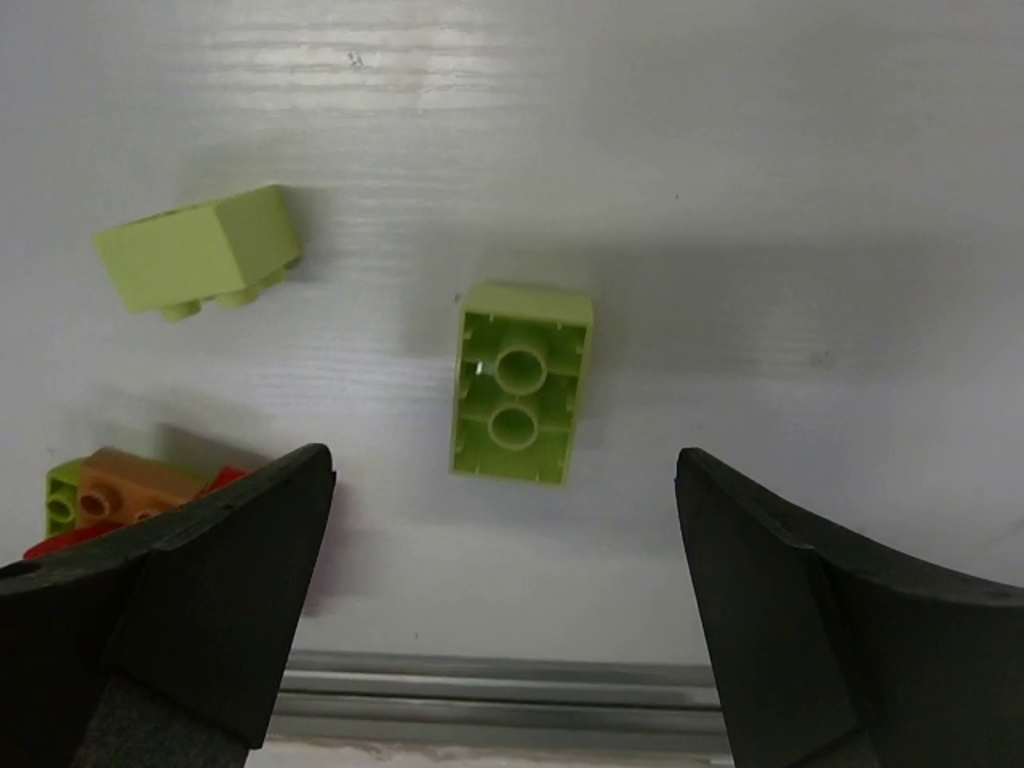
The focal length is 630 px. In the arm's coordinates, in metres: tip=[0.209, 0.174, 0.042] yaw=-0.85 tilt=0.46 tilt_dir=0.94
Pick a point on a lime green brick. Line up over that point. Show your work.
Lime green brick: pixel (61, 479)
Spot straight below the gripper: (508, 436)
Error right in the image ≈ -0.134 m
Error up in the image ≈ -0.024 m
Image right, in the arm's axes = (cos(yaw), sin(yaw)) = (cos(-0.85), sin(-0.85)) = (0.660, -0.751)
Image up, in the arm's axes = (-sin(yaw), cos(yaw)) = (0.751, 0.660)
Move = error right · image right + error up · image up = -0.134 · (0.660, -0.751) + (-0.024) · (0.751, 0.660) = (-0.106, 0.085) m
Target = tip + move = (0.209, 0.174) + (-0.106, 0.085) = (0.103, 0.259) m
Length of the move = √((-0.106)² + 0.085²) = 0.136 m
Lined up before the move (within 0.02 m)? 0.136 ≥ 0.02, so no
